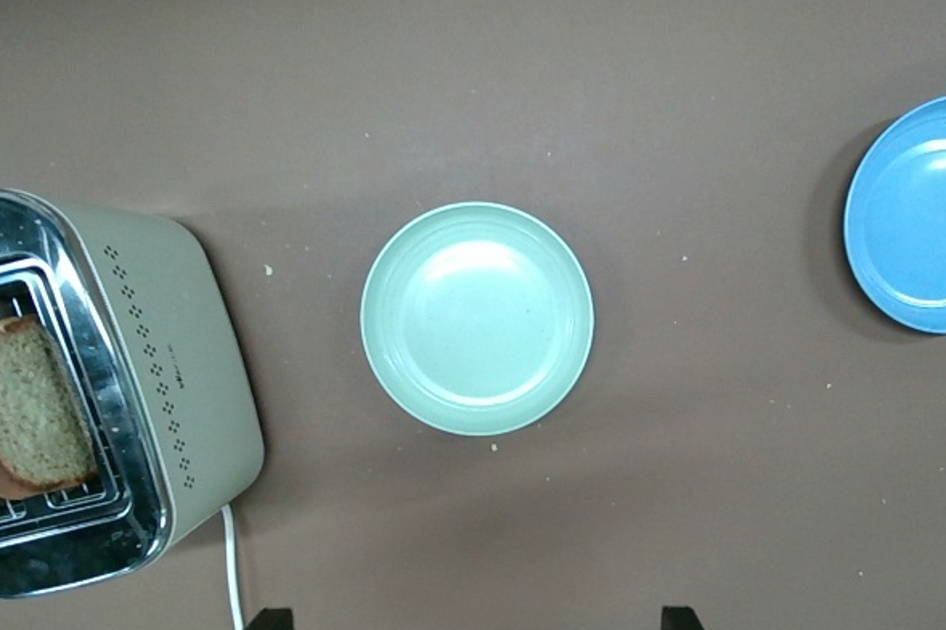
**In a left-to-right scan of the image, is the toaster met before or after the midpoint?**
before

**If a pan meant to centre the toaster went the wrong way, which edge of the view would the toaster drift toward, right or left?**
left

